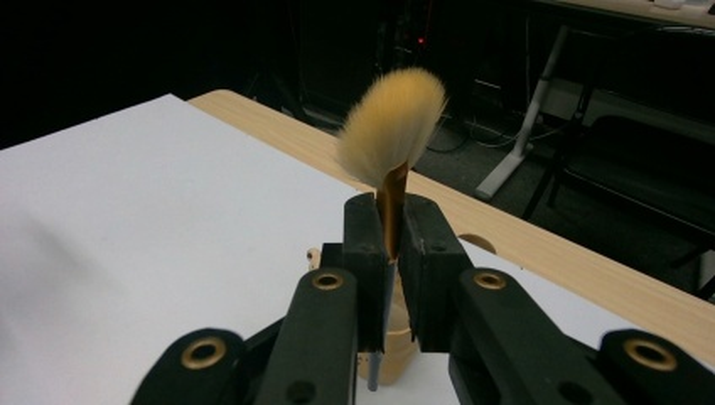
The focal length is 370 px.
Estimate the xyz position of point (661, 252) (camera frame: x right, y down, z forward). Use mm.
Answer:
(1067, 177, 1273)

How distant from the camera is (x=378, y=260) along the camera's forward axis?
7.5 centimetres

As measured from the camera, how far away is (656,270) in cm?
120.9

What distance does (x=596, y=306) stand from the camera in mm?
324

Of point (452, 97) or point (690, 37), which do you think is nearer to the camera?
point (690, 37)

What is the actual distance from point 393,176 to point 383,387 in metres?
0.229

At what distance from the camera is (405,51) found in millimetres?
1837

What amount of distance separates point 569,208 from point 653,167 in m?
0.578

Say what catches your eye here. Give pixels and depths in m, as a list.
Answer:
- holder (397, 343): 0.226 m
- brush (392, 134): 0.083 m
- counter (540, 245): 0.409 m

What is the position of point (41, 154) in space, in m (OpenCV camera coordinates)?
(-0.410, -0.062, 0.472)

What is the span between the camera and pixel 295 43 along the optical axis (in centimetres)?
157.6

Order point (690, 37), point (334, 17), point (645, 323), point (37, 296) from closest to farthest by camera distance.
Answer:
point (37, 296) < point (645, 323) < point (690, 37) < point (334, 17)

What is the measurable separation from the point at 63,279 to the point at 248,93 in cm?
135.3

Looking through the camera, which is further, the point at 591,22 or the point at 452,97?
the point at 452,97

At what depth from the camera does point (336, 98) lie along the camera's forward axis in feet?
5.690

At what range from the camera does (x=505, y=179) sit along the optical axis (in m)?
1.492

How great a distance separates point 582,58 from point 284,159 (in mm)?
1282

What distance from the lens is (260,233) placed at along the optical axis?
1.257 feet
